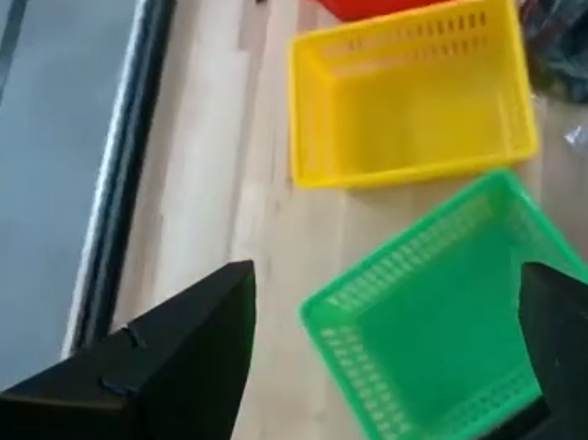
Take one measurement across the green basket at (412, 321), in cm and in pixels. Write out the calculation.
True size ≈ 14.9 cm
Edge pixels: (348, 399), (569, 245)
Apparent size = √((569 - 348)² + (399 - 245)²) = 269 px
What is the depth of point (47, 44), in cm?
174.0
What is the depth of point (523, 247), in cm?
34.9
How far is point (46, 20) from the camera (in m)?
1.77
